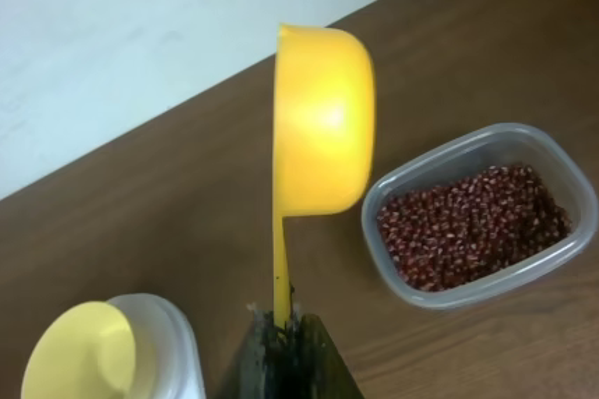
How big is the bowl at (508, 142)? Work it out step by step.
True span ≈ 16.3 cm
Opposite edges: (374, 264), (580, 170)
Span in the image = √((580 - 374)² + (264 - 170)²) = 226 px
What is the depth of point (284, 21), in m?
0.583
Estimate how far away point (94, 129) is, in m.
0.628
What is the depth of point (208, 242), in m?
0.506
